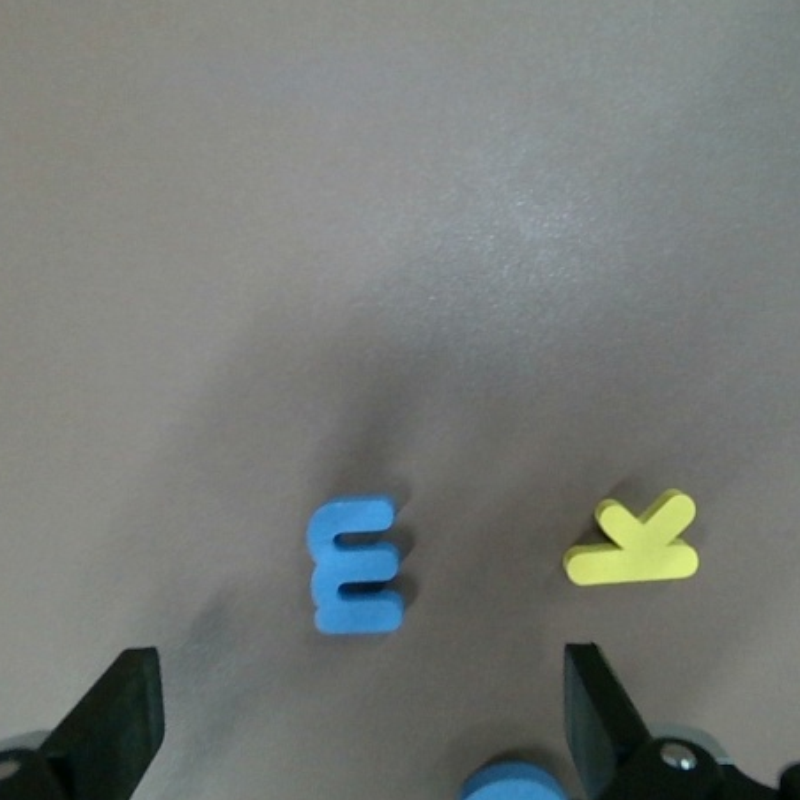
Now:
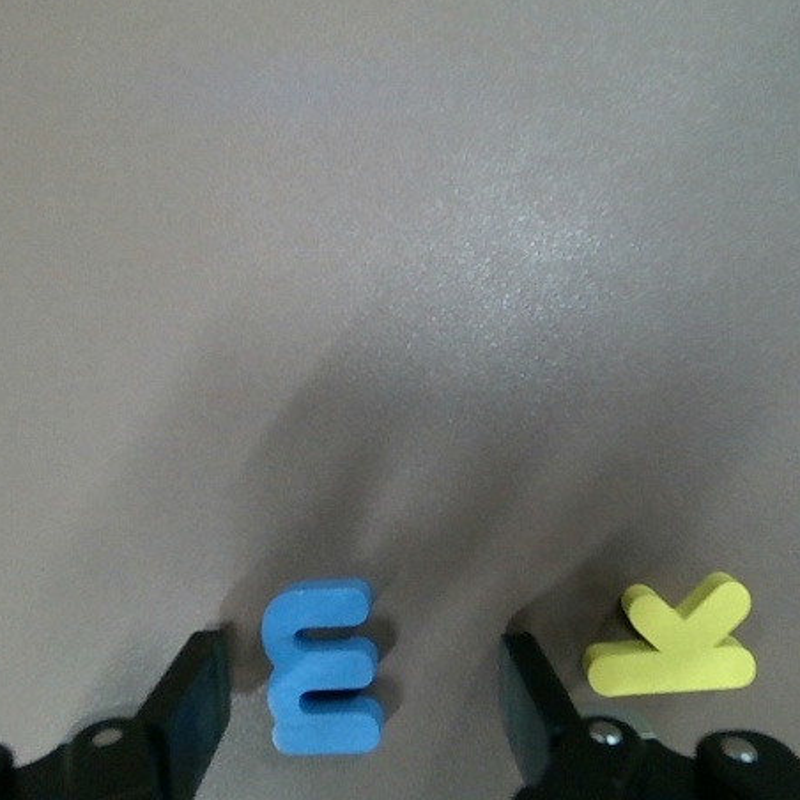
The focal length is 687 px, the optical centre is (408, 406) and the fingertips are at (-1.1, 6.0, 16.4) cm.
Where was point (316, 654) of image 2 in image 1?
[351, 554]
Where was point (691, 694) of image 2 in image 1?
[647, 583]
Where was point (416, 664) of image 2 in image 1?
[431, 563]
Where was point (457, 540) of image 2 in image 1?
[464, 464]
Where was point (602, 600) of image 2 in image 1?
[579, 511]
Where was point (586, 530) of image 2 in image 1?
[568, 455]
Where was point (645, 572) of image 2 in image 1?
[613, 489]
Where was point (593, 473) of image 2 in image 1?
[574, 410]
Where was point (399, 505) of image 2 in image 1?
[417, 435]
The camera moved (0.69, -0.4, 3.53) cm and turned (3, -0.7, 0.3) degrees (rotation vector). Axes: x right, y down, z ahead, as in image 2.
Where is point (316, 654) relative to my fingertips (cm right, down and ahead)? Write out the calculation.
In image 1: (351, 554)
Lens distortion: small
Without the rotation = (351, 554) rotated by (-3, 0.7, -0.3) degrees = (360, 592)
Parallax in y = 592 - 654 = -62 px
Pixels from centre = 592 - 406 = 186 px
Depth = (focal length · move down - pixels from centre · move ahead) / parallax = (687 · (-0.4) - 186 · 3.53) / (-62) = (-274.8 - 656.58) / (-62) = -931.38 / (-62) = 15.0 cm
Right of the camera = (x - centre x) · depth / focal length = (316 - 408) · 15.0 / 687 = -2.0 cm
Down from the camera = (y - centre y) · depth / focal length = (654 - 406) · 15.0 / 687 = 5.4 cm
From the fingertips = (right, down, depth) - fingertips = (-2.0, 5.4, 15.0) - (-1.1, 6.0, 16.4) = (-0.9, -0.6, -1.4) cm
Between the fingers? yes
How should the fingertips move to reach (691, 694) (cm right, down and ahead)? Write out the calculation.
In image 1: (647, 583)
Lens distortion: small
Without the rotation = (647, 583) rotated by (-3, 0.7, -0.3) degrees = (661, 621)
Parallax in y = 621 - 694 = -73 px
Pixels from centre = 621 - 406 = 215 px
Depth = (focal length · move down - pixels from centre · move ahead) / parallax = (687 · (-0.4) - 215 · 3.53) / (-73) = (-274.8 - 758.95) / (-73) = -1033.75 / (-73) = 14.2 cm
Right of the camera = (x - centre x) · depth / focal length = (691 - 408) · 14.2 / 687 = 5.8 cm
Down from the camera = (y - centre y) · depth / focal length = (694 - 406) · 14.2 / 687 = 6.0 cm
From the fingertips = (right, down, depth) - fingertips = (5.8, 6.0, 14.2) - (-1.1, 6.0, 16.4) = (6.9, 0.0, -2.2) cm
Between the fingers? no
